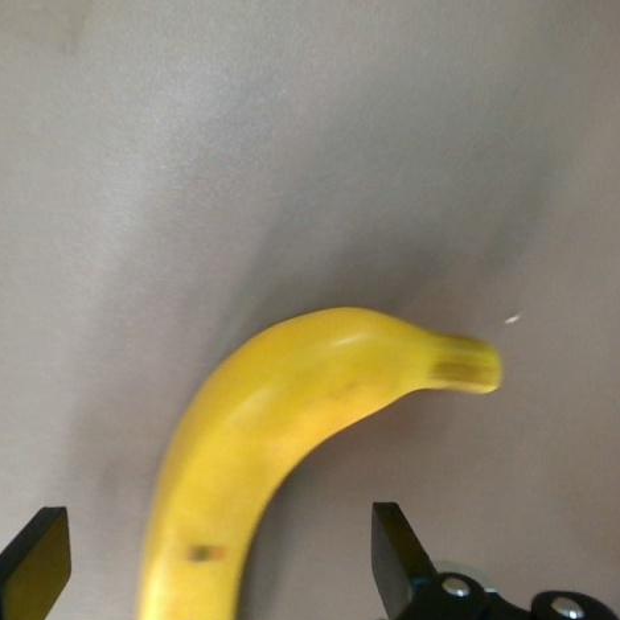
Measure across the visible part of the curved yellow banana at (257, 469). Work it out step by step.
Physical size: about 11.6 cm
Edge pixels: (141, 578), (412, 325)
Apparent size = sqrt((412 - 141)^2 + (578 - 325)^2) = 371 px
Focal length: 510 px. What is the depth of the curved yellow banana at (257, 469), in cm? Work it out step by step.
Depth = focal length * physical size / apparent size = 510 * 11.6 / 371 = 15.9 cm
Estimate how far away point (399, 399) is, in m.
0.185
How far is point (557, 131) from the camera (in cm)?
17.1
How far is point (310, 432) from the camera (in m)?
0.152
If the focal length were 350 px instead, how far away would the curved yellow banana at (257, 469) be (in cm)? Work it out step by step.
Depth = focal length * physical size / apparent size = 350 * 11.6 / 371 = 10.9 cm
